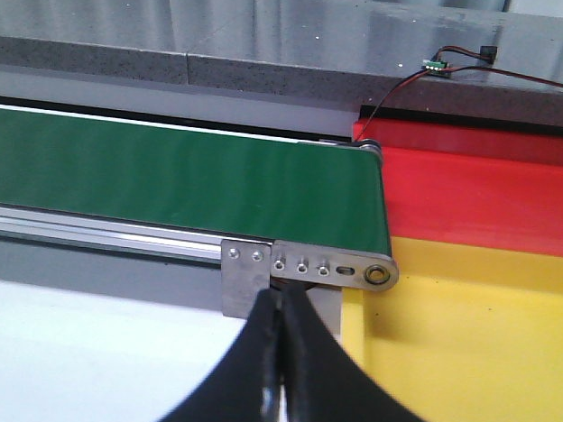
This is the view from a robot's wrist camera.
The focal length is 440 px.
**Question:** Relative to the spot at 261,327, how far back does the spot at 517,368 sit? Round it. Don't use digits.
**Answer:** Twenty-one centimetres.

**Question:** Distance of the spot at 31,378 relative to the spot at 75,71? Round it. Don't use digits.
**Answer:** Forty-three centimetres.

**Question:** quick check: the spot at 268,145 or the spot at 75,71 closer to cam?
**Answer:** The spot at 268,145.

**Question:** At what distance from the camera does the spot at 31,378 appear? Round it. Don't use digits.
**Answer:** Twenty-seven centimetres.

